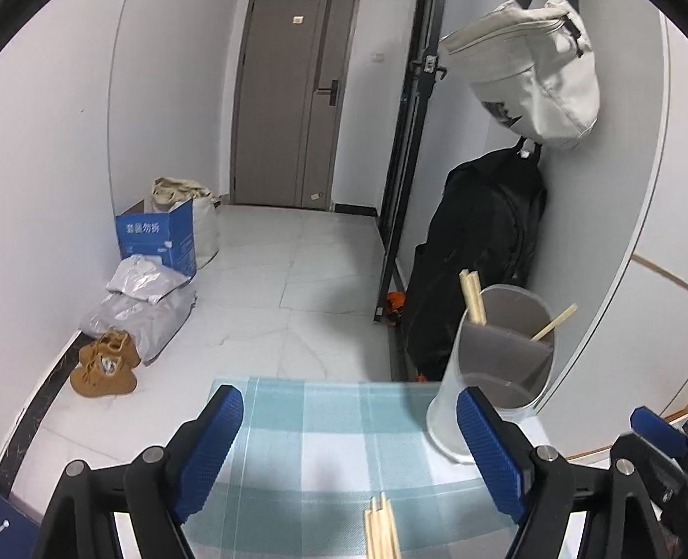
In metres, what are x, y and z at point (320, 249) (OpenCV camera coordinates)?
(-0.137, -0.175, 1.788)

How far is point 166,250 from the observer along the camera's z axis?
1.087 m

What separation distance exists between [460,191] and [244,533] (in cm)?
59.3

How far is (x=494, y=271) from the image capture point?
1.451 feet

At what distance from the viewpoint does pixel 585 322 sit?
34.1cm

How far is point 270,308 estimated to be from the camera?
1216 mm

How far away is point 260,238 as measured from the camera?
6.059ft

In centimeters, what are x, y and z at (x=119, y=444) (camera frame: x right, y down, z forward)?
(-61.1, 42.1, 57.4)

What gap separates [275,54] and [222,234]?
147.6 centimetres

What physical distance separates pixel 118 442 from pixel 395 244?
1.080 m

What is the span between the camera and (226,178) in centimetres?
228.6

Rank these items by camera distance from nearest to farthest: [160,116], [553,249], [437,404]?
[437,404] → [553,249] → [160,116]

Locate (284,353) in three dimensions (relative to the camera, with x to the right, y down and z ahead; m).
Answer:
(-0.202, 0.248, 1.005)

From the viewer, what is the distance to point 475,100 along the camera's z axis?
747 mm

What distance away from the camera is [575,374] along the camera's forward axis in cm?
37.7

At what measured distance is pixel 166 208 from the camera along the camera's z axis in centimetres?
124.6

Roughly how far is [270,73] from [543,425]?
257.4 centimetres

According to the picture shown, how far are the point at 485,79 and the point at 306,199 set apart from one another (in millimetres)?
2213

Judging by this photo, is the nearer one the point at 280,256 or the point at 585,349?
the point at 585,349

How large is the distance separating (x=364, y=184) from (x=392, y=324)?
5.088ft

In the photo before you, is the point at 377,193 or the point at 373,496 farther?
the point at 377,193

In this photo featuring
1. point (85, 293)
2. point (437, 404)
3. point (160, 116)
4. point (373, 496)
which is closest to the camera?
point (373, 496)

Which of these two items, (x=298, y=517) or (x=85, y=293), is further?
(x=85, y=293)
